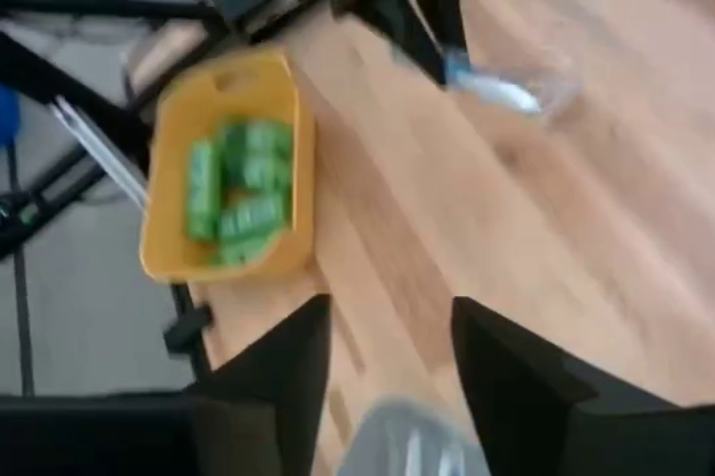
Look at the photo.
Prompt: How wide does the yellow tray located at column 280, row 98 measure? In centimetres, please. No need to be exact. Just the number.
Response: 15

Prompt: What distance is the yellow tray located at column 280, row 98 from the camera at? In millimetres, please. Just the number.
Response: 421

